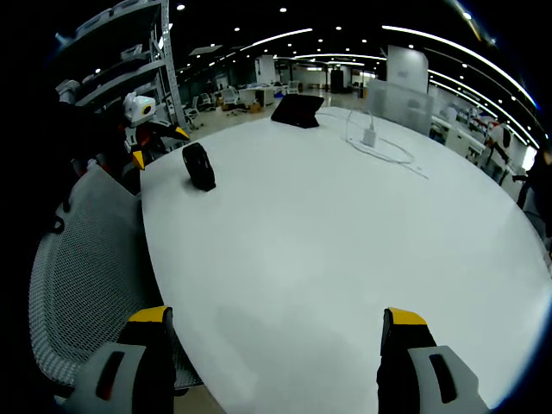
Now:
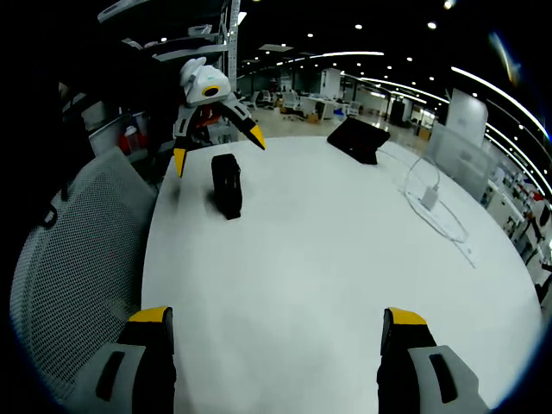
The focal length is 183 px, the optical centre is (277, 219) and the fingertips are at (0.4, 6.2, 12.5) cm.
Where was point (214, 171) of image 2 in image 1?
[185, 157]
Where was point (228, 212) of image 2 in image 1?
[205, 187]
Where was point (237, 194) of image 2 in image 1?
[209, 171]
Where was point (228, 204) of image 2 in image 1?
[203, 178]
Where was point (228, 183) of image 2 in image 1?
[201, 162]
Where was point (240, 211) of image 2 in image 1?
[215, 182]
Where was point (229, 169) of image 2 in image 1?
[199, 151]
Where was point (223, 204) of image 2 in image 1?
[200, 180]
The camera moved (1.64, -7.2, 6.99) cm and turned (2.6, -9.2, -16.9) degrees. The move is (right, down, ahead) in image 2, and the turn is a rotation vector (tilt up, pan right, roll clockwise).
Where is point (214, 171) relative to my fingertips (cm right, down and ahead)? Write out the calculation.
Same point in image 1: (185, 157)
Lens distortion: too large to triangulate
Depth by eye ≈ 30.2 cm
Right of the camera ≈ -11.2 cm
Down from the camera ≈ -8.5 cm
From the fingertips = (right, down, depth) - fingertips = (-11.2, -8.5, 30.2) - (0.4, 6.2, 12.5) = (-11.6, -14.7, 17.7) cm
Would the fingertips close on that exact spot? no
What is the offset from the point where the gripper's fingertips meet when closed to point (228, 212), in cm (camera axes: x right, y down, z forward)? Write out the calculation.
Same point in image 1: (205, 187)
Lens distortion: too large to triangulate
Depth by eye ≈ 29.5 cm
Right of the camera = (x - centre x) × depth / focal length = (228 - 277) × 29.5 / 183 = -7.9 cm
Down from the camera = (y - centre y) × depth / focal length = (212 - 219) × 29.5 / 183 = -1.1 cm
From the fingertips = (right, down, depth) - fingertips = (-7.9, -1.1, 29.5) - (0.4, 6.2, 12.5) = (-8.3, -7.3, 17.0) cm
Would the fingertips close on that exact spot? no
